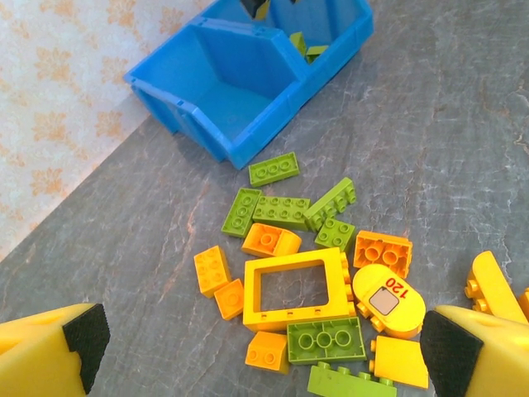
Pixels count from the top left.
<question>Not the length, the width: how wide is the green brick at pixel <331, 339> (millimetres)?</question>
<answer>33 millimetres</answer>
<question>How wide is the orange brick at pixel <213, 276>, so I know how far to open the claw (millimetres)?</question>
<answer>Approximately 35 millimetres.</answer>
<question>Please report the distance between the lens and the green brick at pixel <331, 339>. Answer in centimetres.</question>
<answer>It's about 27.5 centimetres away.</answer>
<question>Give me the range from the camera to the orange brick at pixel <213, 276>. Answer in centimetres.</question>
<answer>It's 35.0 centimetres away.</answer>
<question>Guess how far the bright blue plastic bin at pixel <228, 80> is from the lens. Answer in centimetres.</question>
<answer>58.4 centimetres, roughly.</answer>
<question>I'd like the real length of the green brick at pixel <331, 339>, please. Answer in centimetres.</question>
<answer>About 6.4 centimetres, I think.</answer>
